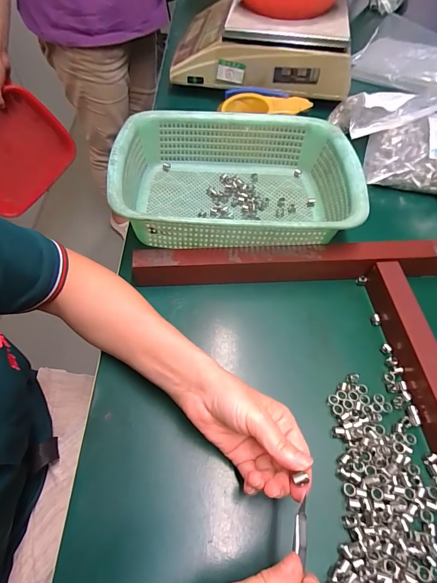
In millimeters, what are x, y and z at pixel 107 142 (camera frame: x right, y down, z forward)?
(-359, -472, 1110)

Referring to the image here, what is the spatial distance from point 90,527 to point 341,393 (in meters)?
0.26

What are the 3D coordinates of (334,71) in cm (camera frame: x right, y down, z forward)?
(19.6, -37.3, 62.5)

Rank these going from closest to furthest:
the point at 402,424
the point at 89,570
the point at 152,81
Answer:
the point at 89,570 → the point at 402,424 → the point at 152,81

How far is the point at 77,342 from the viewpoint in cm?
56.5

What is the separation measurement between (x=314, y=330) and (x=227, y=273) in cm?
12.0

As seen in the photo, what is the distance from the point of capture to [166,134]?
0.50 m

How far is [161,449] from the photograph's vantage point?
30.3cm

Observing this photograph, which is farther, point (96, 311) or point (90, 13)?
point (90, 13)

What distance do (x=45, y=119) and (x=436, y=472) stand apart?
107.2cm

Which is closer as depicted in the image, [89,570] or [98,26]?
[89,570]

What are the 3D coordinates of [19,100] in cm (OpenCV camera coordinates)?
(-49.9, -47.5, 86.2)

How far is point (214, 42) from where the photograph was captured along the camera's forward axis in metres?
0.61

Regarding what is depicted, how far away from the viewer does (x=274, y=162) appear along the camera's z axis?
0.54 meters

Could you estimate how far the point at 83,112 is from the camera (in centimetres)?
103.3

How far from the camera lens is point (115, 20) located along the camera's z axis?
83.2cm

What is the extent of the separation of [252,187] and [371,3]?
852 millimetres

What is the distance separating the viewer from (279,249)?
416 mm

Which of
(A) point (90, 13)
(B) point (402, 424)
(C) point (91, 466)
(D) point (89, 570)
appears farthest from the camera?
(A) point (90, 13)

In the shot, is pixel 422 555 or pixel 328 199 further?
pixel 328 199

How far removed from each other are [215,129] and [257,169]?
0.09 meters

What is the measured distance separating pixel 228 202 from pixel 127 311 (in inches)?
9.93

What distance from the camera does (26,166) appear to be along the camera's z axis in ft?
3.10
